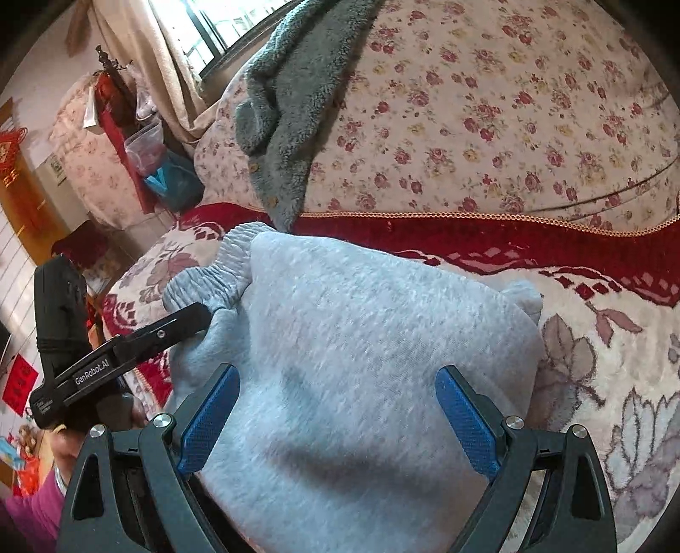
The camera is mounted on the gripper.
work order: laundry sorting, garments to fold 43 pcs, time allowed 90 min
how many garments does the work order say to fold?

43 pcs

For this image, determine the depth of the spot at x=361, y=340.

Roughly 139 mm.

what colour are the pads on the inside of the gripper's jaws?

the pads are blue.

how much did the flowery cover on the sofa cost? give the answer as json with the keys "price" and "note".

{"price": null, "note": "can't tell the price from the photo"}

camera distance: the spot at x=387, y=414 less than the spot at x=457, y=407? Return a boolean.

False

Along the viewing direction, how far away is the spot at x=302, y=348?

Roughly 153 mm.

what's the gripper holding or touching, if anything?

a soft, pale fabric garment

